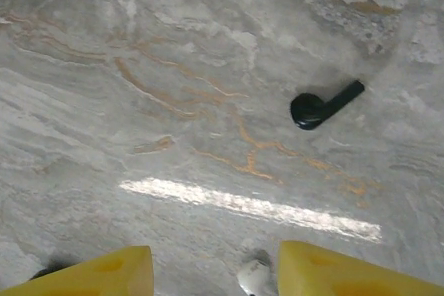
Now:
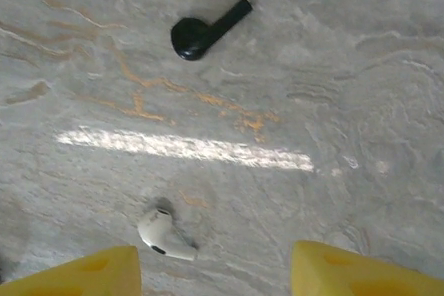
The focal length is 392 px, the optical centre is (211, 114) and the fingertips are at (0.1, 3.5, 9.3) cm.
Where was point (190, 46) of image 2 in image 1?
[307, 118]
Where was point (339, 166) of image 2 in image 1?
[438, 237]
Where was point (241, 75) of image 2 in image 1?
[348, 145]
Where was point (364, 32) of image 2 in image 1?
out of view
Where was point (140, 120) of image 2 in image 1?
[250, 177]
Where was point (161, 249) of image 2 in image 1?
out of view
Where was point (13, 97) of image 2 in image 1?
[140, 147]
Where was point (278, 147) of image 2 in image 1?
[378, 213]
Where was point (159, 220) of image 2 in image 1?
[258, 271]
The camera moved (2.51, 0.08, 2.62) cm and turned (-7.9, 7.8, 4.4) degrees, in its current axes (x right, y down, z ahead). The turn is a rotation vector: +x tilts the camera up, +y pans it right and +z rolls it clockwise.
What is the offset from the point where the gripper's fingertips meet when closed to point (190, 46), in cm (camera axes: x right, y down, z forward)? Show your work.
Same point in image 1: (307, 118)
Lens distortion: small
Without the rotation = (307, 118) rotated by (7.9, -7.8, -4.4) degrees = (250, 59)
Parallax in x = 250 - 190 = 60 px
Pixels from centre = 250 - 211 = 39 px
Depth = (focal length * move right - pixels from centre * move ahead) / parallax = (392 * 2.51 - 39 * 2.62) / 60 = (983.92 - 102.18) / 60 = 881.74 / 60 = 14.7 cm
Right of the camera = (x - centre x) * depth / focal length = (190 - 211) * 14.7 / 392 = -0.8 cm
Down from the camera = (y - centre y) * depth / focal length = (46 - 114) * 14.7 / 392 = -2.5 cm
Offset = (right, down, depth) - fingertips = (-0.8, -2.5, 14.7) - (0.1, 3.5, 9.3) = (-0.9, -6.0, 5.4) cm
Would the fingertips close on that exact spot? no
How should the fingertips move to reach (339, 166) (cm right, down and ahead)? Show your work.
Same point in image 1: (438, 237)
Lens distortion: small, but there's too little parallax to triangulate reliably
Depth: about 16.2 cm
Right of the camera = (x - centre x) * depth / focal length = (339 - 211) * 16.2 / 392 = 5.3 cm
Down from the camera = (y - centre y) * depth / focal length = (166 - 114) * 16.2 / 392 = 2.1 cm
Offset = (right, down, depth) - fingertips = (5.3, 2.1, 16.2) - (0.1, 3.5, 9.3) = (5.2, -1.4, 6.9) cm
Would the fingertips close on that exact spot? no
